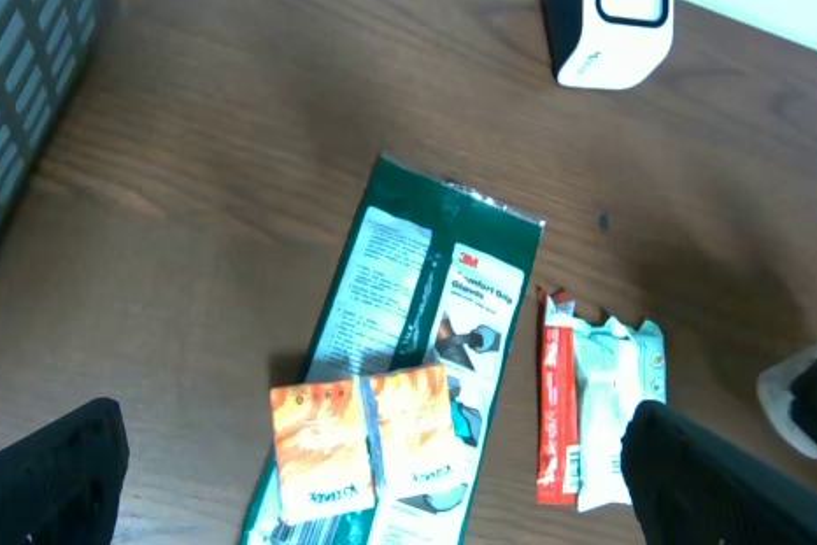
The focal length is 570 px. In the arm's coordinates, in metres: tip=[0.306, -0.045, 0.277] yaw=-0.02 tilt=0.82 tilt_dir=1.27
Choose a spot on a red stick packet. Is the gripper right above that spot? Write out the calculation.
Red stick packet: at (560, 449)
Where the gripper would land: (238, 422)
Offset right in the image ≈ 0.220 m
Offset up in the image ≈ -0.017 m
Image right, in the arm's axes = (cos(yaw), sin(yaw)) = (cos(-0.02), sin(-0.02)) = (1.000, -0.020)
Image up, in the arm's axes = (-sin(yaw), cos(yaw)) = (0.020, 1.000)
Move = offset right * image right + offset up * image up = 0.220 * (1.000, -0.020) + (-0.017) * (0.020, 1.000) = (0.220, -0.021) m
Goal = tip + move = (0.306, -0.045) + (0.220, -0.021) = (0.526, -0.066) m
Distance to move = sqrt(0.220^2 + (-0.021)^2) = 0.221 m
Lined up (within 0.02 m)? 0.221 >= 0.02, so no
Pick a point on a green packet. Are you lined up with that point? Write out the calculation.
Green packet: at (430, 281)
Where the gripper would land: (238, 422)
Offset right in the image ≈ 0.126 m
Offset up in the image ≈ 0.098 m
Image right, in the arm's axes = (cos(yaw), sin(yaw)) = (cos(-0.02), sin(-0.02)) = (1.000, -0.020)
Image up, in the arm's axes = (-sin(yaw), cos(yaw)) = (0.020, 1.000)
Move = offset right * image right + offset up * image up = 0.126 * (1.000, -0.020) + 0.098 * (0.020, 1.000) = (0.128, 0.095) m
Goal = tip + move = (0.306, -0.045) + (0.128, 0.095) = (0.434, 0.050) m
Distance to move = sqrt(0.128^2 + 0.095^2) = 0.159 m
Lined up (within 0.02 m)? 0.159 >= 0.02, so no
